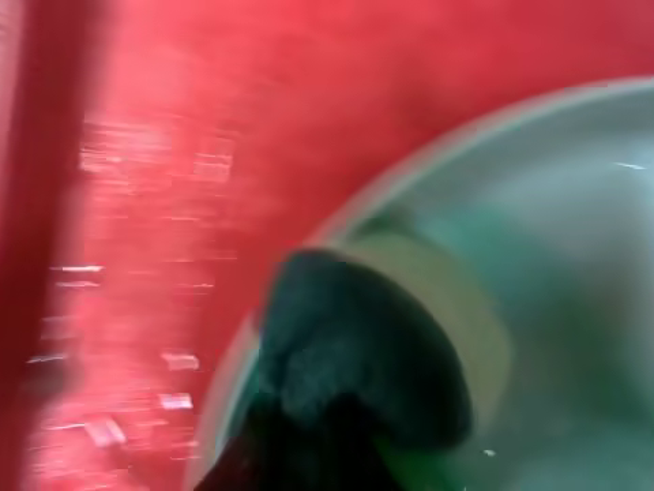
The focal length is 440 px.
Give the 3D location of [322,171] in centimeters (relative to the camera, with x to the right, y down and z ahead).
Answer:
(-0.1, -1.6, 9.8)

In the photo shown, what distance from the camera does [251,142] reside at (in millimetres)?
97

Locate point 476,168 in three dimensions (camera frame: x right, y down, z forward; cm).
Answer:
(3.3, -1.7, 9.9)

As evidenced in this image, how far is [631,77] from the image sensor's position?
10.2 cm

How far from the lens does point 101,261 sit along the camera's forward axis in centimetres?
9.8

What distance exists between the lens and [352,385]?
8.8 centimetres

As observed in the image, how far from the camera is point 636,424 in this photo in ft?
0.373

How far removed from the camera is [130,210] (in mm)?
97

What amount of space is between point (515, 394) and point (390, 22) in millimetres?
91

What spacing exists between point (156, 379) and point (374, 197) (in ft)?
0.217

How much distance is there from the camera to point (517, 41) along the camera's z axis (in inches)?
3.91

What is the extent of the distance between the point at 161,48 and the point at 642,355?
0.436ft

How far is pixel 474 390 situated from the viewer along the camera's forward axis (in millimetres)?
106

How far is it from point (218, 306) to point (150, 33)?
0.202 feet

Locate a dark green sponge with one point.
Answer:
[364, 358]
